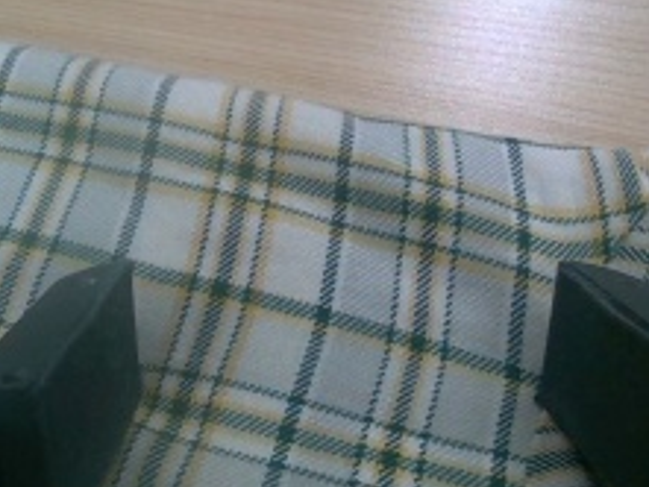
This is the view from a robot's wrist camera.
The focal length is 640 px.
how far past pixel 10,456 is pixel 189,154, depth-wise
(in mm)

63mm.

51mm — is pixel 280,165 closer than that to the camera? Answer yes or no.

No.

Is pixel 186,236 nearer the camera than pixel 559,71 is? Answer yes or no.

Yes.

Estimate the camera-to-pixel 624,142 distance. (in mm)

142mm.

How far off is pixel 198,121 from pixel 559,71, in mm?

86mm.

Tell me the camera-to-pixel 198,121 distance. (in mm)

126mm.

